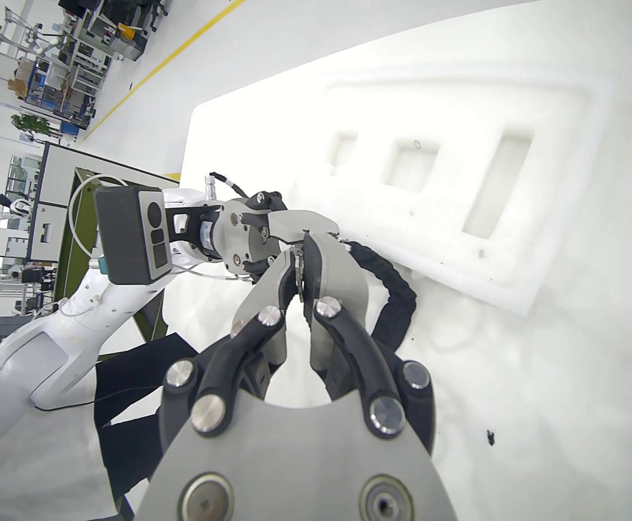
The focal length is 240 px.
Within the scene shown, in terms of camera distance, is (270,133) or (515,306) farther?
(270,133)

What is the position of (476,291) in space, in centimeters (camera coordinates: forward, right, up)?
(20.1, 14.7, -3.5)

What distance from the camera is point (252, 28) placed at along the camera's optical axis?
1.589 meters

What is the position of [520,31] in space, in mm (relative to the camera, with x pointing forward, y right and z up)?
(210, 219, 228)

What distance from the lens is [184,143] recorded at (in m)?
1.990

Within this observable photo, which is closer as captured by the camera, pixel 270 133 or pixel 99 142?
pixel 270 133

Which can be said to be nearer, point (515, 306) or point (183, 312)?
point (515, 306)

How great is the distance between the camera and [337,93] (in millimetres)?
317

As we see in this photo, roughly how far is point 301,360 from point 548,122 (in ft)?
1.292

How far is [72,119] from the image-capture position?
13.907 ft

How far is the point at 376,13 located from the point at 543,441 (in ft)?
4.994

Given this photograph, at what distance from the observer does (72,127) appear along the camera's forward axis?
14.451 ft

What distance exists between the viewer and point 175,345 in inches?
30.02

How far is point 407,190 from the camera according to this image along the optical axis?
0.823 feet

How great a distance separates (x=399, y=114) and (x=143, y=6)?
4.805 metres

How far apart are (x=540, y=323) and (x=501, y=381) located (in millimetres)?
67

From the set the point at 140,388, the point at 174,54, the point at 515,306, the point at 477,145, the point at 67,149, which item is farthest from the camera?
the point at 174,54

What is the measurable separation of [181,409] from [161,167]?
2.729 meters

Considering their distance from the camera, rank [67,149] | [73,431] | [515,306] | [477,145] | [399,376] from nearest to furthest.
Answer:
[399,376] < [515,306] < [477,145] < [73,431] < [67,149]

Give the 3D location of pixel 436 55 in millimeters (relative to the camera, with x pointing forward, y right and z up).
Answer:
(259, 150, 232)

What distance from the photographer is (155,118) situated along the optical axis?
2.472 metres

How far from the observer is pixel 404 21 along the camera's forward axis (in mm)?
923

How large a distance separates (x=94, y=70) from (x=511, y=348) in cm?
677.9
